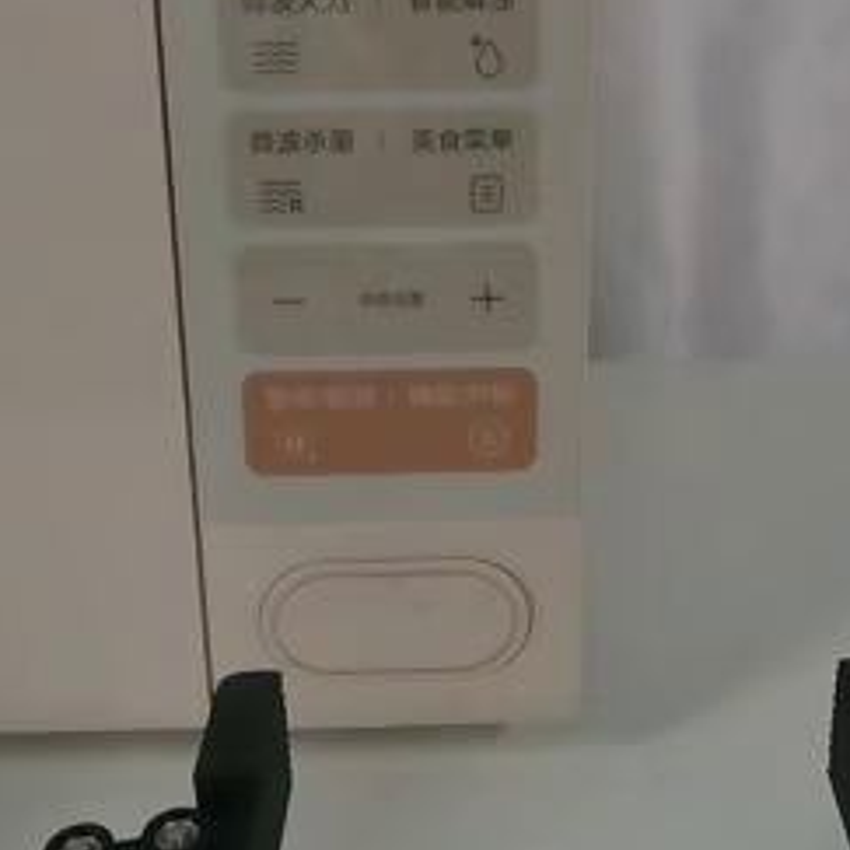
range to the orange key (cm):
27.8
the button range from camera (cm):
29.3
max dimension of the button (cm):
5.7
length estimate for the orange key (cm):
5.8
